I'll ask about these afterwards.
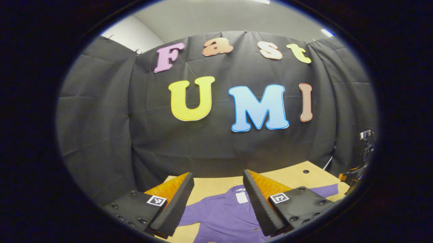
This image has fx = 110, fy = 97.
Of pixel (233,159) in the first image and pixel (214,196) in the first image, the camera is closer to pixel (214,196) in the first image.
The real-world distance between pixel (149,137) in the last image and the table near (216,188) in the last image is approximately 0.74 m.
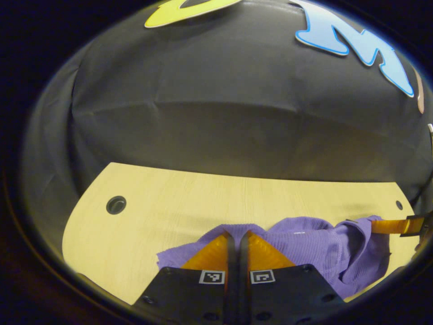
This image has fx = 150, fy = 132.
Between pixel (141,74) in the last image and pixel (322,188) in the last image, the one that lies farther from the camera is pixel (322,188) in the last image.
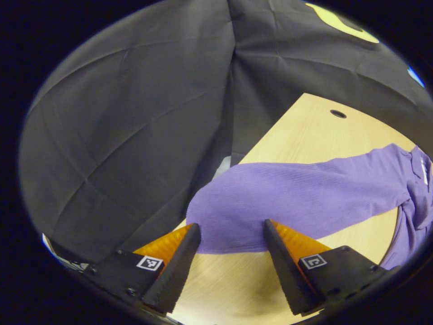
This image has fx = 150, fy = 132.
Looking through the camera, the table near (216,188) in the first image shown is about 0.61 m away.
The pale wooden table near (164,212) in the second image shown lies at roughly 0.27 m from the camera.
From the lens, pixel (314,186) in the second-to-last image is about 0.33 m away.
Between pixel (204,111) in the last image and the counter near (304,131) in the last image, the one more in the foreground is the counter near (304,131) in the last image.
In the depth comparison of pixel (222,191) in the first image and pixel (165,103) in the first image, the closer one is pixel (222,191) in the first image.
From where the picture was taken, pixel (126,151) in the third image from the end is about 0.77 m away.
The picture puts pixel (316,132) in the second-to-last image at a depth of 0.26 m.
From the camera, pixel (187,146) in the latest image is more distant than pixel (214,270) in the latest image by 0.64 m.
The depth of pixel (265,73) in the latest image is 0.62 m.
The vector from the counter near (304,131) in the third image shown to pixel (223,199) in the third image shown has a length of 0.25 m.
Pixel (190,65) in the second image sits 0.24 m from the camera.
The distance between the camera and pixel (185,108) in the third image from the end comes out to 0.80 m.
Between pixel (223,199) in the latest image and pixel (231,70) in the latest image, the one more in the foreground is pixel (223,199) in the latest image.
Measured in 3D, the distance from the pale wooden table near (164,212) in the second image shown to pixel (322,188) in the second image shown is 0.41 m.
